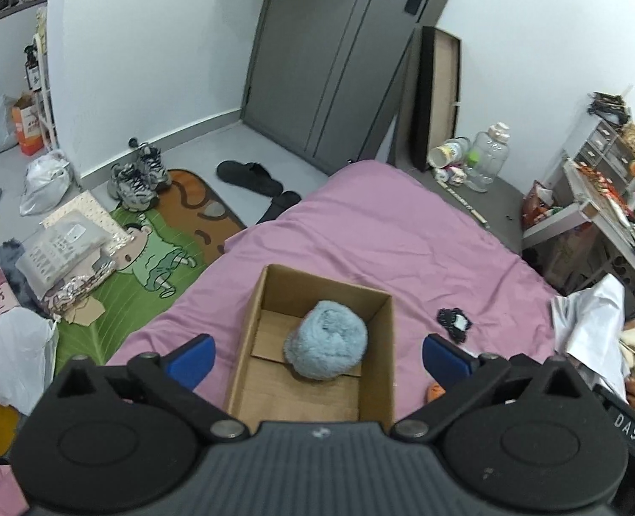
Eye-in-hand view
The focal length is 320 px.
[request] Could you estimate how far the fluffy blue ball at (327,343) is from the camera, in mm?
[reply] About 334 millimetres
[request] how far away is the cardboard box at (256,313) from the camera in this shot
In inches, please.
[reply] About 12.7 inches
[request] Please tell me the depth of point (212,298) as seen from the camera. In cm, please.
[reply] About 39.8 centimetres
